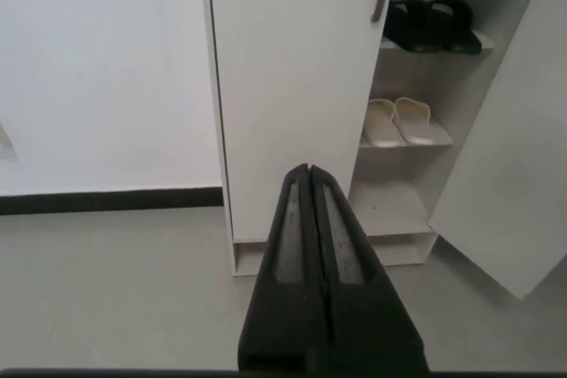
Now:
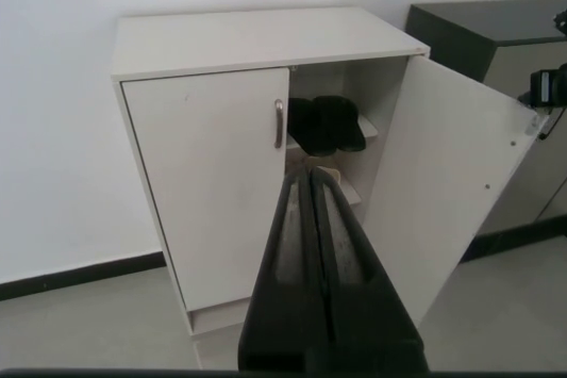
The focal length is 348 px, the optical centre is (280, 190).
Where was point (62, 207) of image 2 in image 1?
[122, 113]
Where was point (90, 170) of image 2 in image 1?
[155, 73]
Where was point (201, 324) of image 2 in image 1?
[246, 265]
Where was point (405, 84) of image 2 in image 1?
out of view
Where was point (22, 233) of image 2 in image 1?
[81, 139]
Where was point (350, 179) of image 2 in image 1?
[442, 119]
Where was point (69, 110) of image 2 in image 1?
out of view
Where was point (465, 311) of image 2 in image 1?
out of view
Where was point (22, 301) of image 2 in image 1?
[73, 217]
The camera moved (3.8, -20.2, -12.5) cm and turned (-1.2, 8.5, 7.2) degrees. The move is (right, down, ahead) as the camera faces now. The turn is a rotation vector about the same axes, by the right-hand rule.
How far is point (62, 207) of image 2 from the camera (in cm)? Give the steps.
In image 1: (122, 113)
Lens distortion: small
With the camera's turn undone = (122, 113) rotated by (1.2, -8.5, -7.2) degrees = (44, 124)
Shift in y = 124 − 207 = -83 px
Pixels from centre = 124 − 190 = -66 px
Depth = (focal length × move down − pixels from centre × move ahead) / shift = (348 × (-20.2) − (-66) × (-12.5)) / (-83) = (-7029.6 − 825) / (-83) = -7854.6 / (-83) = 94.6 cm
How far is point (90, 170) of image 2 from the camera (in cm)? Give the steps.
In image 1: (155, 73)
Lens distortion: small
With the camera's turn undone = (155, 73) rotated by (1.2, -8.5, -7.2) degrees = (76, 77)
Shift in y = 77 − 170 = -93 px
Pixels from centre = 77 − 190 = -113 px
Depth = (focal length × move down − pixels from centre × move ahead) / shift = (348 × (-20.2) − (-113) × (-12.5)) / (-93) = (-7029.6 − 1412.5) / (-93) = -8442.1 / (-93) = 90.8 cm
